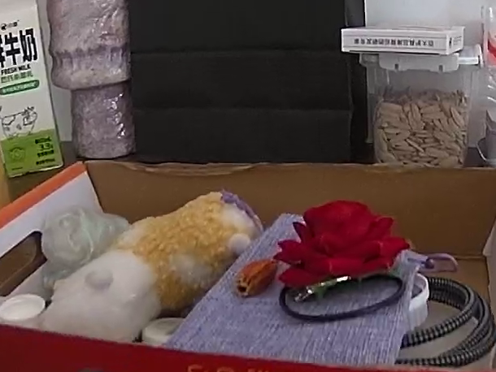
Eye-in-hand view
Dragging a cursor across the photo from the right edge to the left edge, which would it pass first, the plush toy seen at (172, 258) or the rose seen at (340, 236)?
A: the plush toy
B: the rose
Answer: B: the rose
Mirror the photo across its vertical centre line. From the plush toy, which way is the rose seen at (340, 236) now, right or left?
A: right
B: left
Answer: B: left
